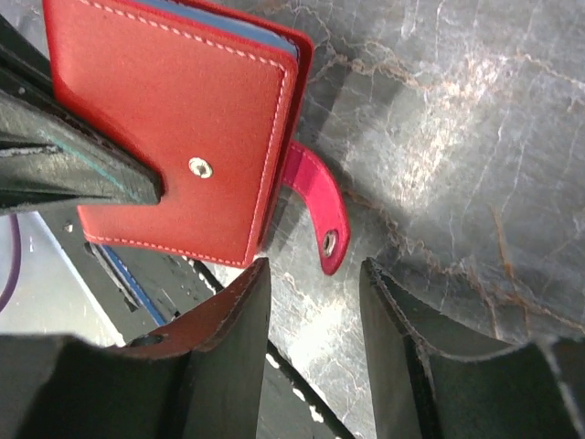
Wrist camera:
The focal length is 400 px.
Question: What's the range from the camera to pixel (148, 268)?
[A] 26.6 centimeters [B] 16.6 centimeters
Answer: A

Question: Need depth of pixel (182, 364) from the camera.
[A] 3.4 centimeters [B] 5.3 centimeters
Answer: B

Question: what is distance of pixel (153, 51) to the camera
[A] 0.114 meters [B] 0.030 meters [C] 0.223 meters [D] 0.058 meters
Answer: A

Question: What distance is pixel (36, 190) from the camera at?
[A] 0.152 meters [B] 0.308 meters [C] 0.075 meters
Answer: A

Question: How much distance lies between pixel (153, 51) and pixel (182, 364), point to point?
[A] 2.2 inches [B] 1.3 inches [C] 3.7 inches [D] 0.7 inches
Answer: C

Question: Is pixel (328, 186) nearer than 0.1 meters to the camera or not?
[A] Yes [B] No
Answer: B

